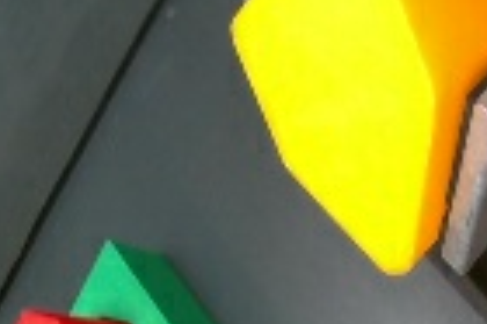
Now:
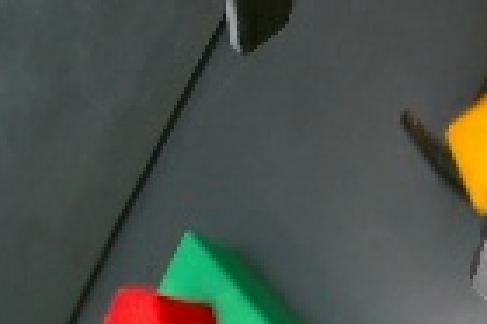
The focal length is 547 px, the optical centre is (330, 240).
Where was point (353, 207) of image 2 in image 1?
[290, 223]
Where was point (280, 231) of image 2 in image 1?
[213, 240]
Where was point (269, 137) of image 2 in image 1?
[205, 135]
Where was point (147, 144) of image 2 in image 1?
[74, 129]
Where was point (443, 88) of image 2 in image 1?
hidden
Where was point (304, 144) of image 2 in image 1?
[241, 147]
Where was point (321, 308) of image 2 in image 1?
out of view
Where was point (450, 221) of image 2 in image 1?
hidden
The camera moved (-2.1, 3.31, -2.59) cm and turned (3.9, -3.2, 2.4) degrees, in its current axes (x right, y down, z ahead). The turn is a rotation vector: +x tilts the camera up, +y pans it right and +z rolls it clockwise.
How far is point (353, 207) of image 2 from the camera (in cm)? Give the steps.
In image 1: (290, 223)
Lens distortion: small, but non-square pixels can throw off triangulation
Estimated depth ≈ 37.1 cm
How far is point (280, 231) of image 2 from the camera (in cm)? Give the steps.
In image 1: (213, 240)
Lens distortion: small
With the camera's turn undone = (213, 240) rotated by (-3.9, 3.2, -2.4) degrees = (245, 281)
Disparity in y = 281 − 231 = 50 px
Pixels from centre = 281 − 240 = 41 px
Depth = (focal length × move down − pixels from centre × move ahead) / disparity = (547 × 3.31 − 41 × (-2.59)) / 50 = (1810.57 − (-106.19)) / 50 = 1916.76 / 50 = 38.3 cm
